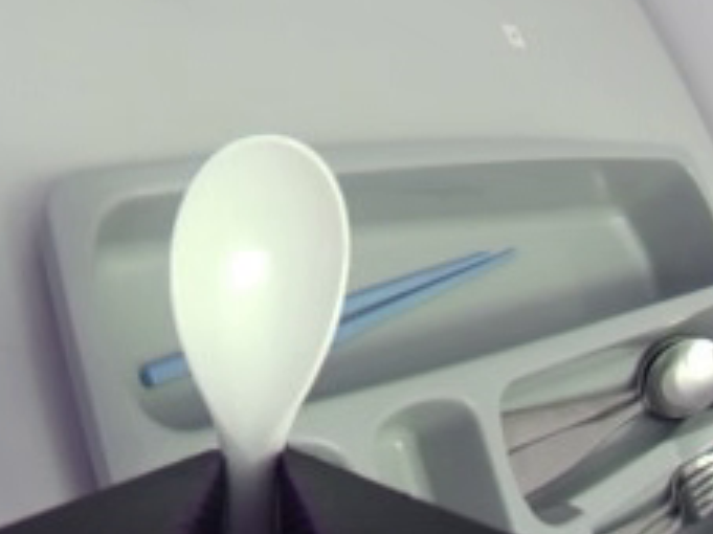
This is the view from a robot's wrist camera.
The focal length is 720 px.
Work out how far pixel 689,246 is from pixel 378,444. In cm, please. A rough figure will do.
25
If you stretched a string from pixel 127,89 straight to pixel 664,306, how long would it be, in cm? A rough figure will do.
25
From the camera's point of view, is pixel 127,89 or pixel 544,14 farther away?
pixel 544,14
Depth reading at pixel 689,246, in cm? A rough figure will do.
39
Quick one: depth of pixel 378,444, in cm? A rough figure will do.
24
